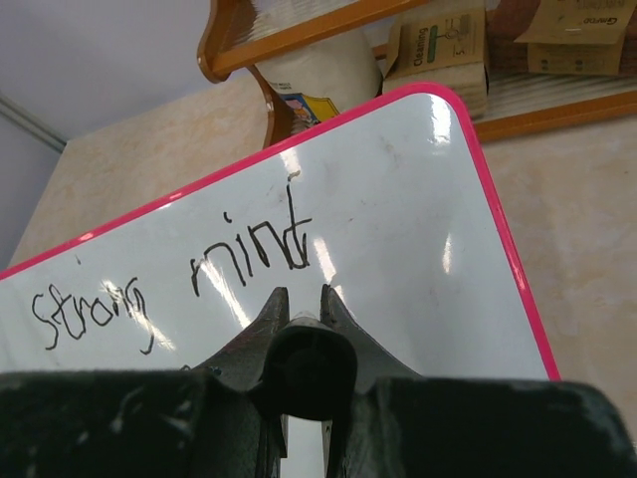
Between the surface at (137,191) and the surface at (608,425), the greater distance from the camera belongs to the surface at (137,191).
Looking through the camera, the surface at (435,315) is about 22.2 centimetres away.
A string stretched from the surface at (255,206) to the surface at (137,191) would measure 50.4 centimetres.
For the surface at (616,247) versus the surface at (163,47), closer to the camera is the surface at (616,247).
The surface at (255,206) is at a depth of 23.9 centimetres.
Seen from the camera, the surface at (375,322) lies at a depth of 23.4 centimetres.
